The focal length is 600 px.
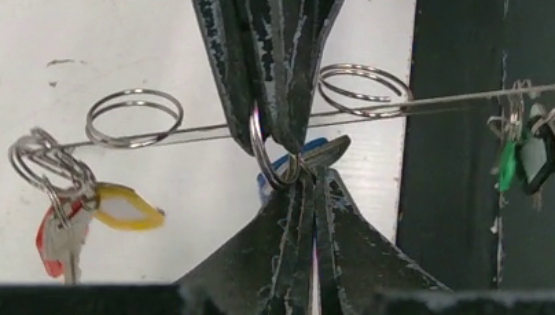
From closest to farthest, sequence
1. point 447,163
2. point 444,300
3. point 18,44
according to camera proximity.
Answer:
point 444,300 < point 447,163 < point 18,44

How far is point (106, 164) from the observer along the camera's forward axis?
0.38 meters

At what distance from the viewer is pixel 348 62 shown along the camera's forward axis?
15.36 inches

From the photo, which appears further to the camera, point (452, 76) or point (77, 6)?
point (77, 6)

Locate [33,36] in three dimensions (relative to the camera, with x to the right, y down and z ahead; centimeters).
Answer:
(-16.3, -8.2, 40.8)

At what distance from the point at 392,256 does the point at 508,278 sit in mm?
289

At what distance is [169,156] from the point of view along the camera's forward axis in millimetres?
380

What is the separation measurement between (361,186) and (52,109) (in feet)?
0.67

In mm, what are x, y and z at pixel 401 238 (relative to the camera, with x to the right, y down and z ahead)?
(75, 48, 358)

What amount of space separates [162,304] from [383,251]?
2.44 inches

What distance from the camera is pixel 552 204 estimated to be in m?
0.36

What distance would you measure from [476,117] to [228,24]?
294mm

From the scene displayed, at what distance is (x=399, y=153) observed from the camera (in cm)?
37.3

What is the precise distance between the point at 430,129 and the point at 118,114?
0.656 ft

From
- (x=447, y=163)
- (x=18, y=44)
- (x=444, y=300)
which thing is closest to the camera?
(x=444, y=300)

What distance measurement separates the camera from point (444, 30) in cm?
39.2

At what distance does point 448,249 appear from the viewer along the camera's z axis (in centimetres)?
35.5

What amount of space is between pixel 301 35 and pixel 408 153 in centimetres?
25.6

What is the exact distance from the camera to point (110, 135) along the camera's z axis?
1.268 feet

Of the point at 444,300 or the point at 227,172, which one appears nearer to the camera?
the point at 444,300

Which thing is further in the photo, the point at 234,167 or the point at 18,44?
the point at 18,44

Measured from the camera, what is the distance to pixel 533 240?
35.3cm

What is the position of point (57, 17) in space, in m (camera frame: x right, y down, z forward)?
(-0.150, -0.096, 0.411)
